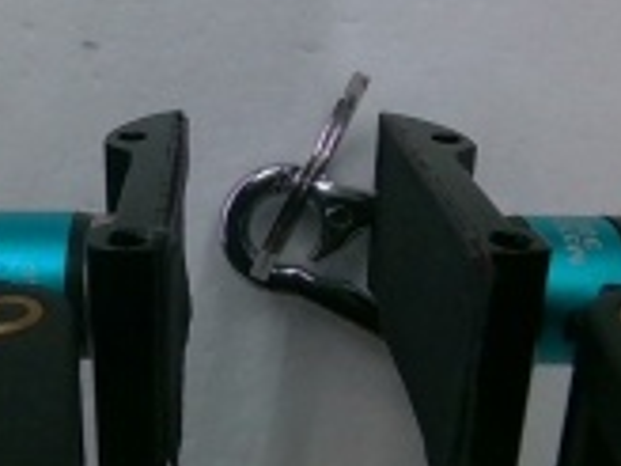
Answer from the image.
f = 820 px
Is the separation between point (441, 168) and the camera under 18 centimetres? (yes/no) Yes.
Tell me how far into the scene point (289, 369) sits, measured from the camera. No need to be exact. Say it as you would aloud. Thirteen centimetres.
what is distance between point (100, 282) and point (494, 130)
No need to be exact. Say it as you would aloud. Seven centimetres.
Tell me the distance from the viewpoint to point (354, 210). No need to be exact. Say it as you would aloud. Twelve centimetres.
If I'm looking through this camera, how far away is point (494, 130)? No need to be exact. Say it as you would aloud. Thirteen centimetres.
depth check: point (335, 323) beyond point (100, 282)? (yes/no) Yes.
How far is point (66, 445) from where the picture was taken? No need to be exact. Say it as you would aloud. Six centimetres.
